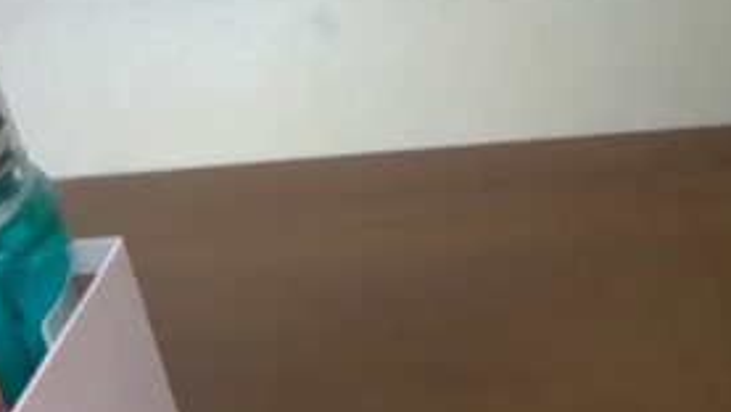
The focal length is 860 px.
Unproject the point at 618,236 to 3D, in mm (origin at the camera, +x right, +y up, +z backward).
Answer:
(146, -17, -479)

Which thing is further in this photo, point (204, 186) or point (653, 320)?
point (204, 186)

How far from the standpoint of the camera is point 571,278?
0.446 meters

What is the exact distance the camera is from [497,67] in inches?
23.36

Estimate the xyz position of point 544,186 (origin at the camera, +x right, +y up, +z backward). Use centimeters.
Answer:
(11.7, 1.3, -54.7)

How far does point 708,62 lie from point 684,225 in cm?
15.8

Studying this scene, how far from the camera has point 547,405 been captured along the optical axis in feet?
1.185

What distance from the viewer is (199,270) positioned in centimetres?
50.5

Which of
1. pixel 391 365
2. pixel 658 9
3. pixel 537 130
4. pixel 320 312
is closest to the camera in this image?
pixel 391 365

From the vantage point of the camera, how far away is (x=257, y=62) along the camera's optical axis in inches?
23.90

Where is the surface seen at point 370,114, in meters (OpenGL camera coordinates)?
(0.006, 0.064, -0.618)

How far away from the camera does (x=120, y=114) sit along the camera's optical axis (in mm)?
634

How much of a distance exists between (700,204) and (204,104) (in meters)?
0.345

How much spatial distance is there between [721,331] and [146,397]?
26.0 centimetres

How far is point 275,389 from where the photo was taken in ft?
1.307

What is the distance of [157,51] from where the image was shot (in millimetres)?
611

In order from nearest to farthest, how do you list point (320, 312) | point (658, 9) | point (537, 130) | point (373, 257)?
point (320, 312) → point (373, 257) → point (658, 9) → point (537, 130)

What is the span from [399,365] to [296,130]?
0.268 meters

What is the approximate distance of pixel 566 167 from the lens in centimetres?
56.7

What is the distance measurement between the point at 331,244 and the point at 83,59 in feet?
0.775

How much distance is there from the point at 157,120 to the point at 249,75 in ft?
0.251

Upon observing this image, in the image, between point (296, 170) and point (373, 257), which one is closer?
point (373, 257)
